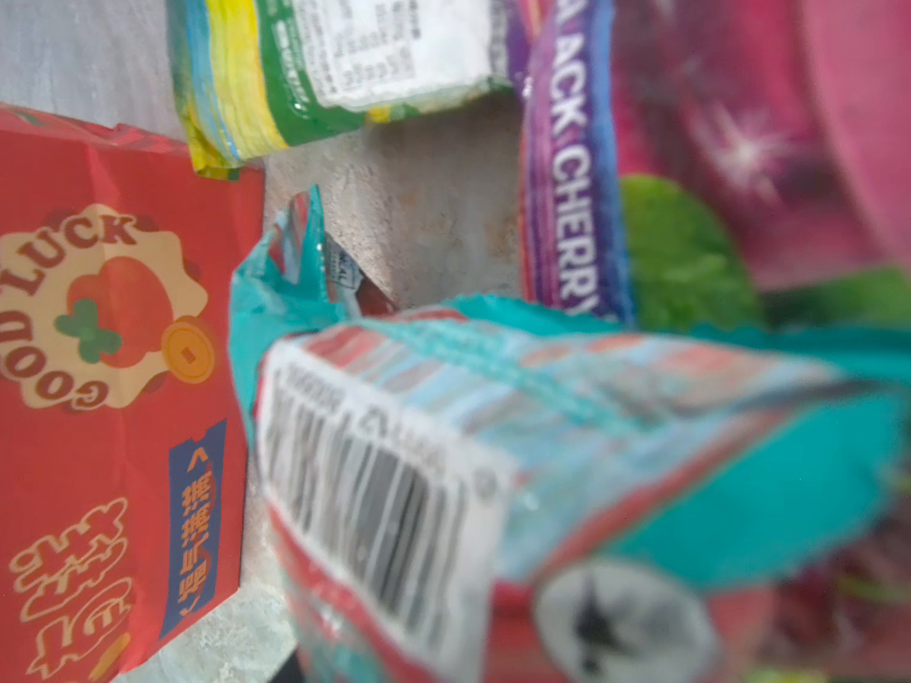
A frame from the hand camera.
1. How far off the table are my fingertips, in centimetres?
The tips are 3.6 cm up.
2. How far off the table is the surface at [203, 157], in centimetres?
Its height is 2.5 cm.
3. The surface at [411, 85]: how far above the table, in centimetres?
It's 3.1 cm up.
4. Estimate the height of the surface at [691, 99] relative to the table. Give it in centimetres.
It's 5.7 cm up.
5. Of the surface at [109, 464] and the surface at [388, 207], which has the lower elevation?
The surface at [388, 207] is lower.
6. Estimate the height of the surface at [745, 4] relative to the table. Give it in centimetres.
Its height is 5.7 cm.
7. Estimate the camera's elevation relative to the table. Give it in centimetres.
The camera is at 10.8 cm.
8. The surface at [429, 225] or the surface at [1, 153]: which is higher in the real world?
The surface at [1, 153] is higher.
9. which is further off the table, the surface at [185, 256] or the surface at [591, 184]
The surface at [591, 184] is higher.
